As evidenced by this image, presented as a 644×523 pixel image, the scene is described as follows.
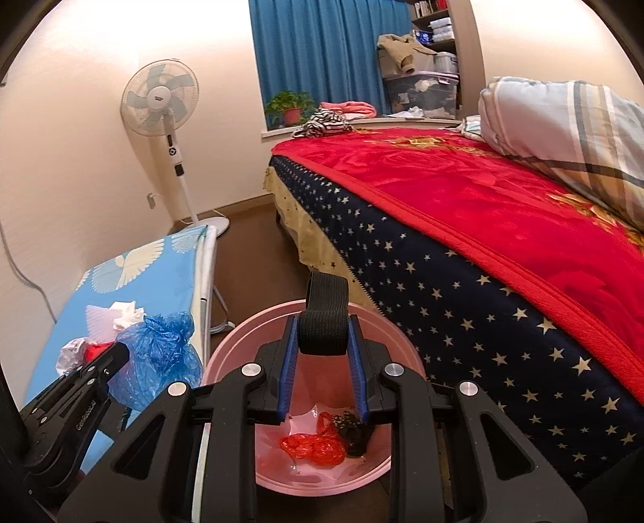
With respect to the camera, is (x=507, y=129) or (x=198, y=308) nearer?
(x=198, y=308)

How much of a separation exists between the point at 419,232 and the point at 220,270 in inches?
40.30

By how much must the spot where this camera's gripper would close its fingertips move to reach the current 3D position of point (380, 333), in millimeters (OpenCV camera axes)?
(74, 51, 172)

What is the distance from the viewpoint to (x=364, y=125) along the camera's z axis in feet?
5.11

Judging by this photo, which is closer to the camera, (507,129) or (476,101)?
(507,129)

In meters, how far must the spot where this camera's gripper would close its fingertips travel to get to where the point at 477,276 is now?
0.12

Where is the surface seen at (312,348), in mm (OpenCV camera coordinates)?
(-4, 42, 120)

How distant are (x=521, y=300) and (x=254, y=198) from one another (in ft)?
5.45

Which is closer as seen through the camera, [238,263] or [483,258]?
[483,258]

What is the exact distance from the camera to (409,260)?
0.738ft

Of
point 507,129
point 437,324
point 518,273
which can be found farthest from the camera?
point 507,129

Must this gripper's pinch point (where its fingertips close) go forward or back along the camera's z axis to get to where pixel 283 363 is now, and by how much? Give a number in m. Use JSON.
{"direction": "back", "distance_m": 0.045}

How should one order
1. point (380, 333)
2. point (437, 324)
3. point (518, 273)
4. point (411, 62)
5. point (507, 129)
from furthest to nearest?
point (411, 62) > point (507, 129) > point (380, 333) > point (437, 324) > point (518, 273)

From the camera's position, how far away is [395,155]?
423 millimetres

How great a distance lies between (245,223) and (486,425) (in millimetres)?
1560

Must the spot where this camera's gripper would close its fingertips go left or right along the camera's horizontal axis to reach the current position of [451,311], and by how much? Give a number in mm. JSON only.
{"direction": "right", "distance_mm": 106}

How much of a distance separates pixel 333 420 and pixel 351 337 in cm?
38.0

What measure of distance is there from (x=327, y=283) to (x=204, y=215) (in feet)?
5.19

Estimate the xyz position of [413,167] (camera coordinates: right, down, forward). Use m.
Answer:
(0.142, -0.149, 0.342)

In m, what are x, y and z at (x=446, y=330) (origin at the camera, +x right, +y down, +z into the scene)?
(0.109, 0.058, 0.192)

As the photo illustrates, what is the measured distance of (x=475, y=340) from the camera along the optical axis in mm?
158

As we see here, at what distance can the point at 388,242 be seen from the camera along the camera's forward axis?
25.6 cm

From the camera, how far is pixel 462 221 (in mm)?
200

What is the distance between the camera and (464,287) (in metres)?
0.17

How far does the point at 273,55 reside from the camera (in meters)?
1.57

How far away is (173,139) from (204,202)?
1.662 ft

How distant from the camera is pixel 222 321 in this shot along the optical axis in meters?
0.76
